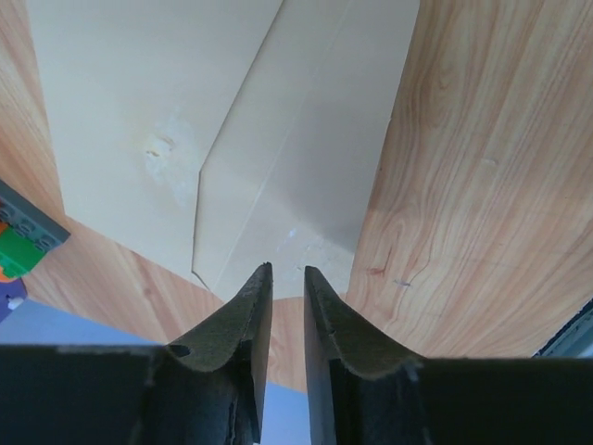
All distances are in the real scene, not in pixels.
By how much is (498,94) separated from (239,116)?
0.292ft

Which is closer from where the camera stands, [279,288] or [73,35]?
[73,35]

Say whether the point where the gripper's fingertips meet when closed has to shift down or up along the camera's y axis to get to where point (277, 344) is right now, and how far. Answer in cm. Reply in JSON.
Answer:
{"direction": "down", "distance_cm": 7.4}

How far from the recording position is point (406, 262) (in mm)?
187

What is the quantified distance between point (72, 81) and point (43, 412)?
6.92 inches

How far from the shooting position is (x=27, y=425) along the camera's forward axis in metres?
0.030

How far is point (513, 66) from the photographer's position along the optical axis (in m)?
0.111

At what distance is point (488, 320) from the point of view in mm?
198

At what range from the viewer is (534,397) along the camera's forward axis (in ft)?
0.105

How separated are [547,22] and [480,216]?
0.071 metres

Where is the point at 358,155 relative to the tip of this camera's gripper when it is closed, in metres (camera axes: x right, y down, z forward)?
(0.026, -0.044, 0.000)

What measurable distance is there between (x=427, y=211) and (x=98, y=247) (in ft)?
0.761

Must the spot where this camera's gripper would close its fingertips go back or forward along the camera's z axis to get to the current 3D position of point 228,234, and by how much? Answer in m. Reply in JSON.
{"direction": "forward", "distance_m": 0.067}

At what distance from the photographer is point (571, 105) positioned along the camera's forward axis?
4.46 inches

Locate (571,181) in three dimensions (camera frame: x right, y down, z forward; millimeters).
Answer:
(89, -13, 130)

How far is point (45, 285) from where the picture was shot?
15.17 inches

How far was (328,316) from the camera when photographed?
0.308 ft

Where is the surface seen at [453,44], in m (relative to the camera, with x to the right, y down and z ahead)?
(0.044, -0.049, 0.112)

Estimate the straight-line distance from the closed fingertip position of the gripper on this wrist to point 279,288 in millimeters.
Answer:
93

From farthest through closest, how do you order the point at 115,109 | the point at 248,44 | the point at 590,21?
the point at 115,109 → the point at 248,44 → the point at 590,21

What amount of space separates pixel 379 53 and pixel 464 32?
0.077 feet

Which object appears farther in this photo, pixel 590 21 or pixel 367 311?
pixel 367 311

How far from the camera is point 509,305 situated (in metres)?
0.185

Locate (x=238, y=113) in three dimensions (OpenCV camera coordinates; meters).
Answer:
(-0.022, -0.042, 0.153)

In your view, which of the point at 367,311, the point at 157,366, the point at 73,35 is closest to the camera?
the point at 157,366

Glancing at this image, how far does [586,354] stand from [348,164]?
150 millimetres
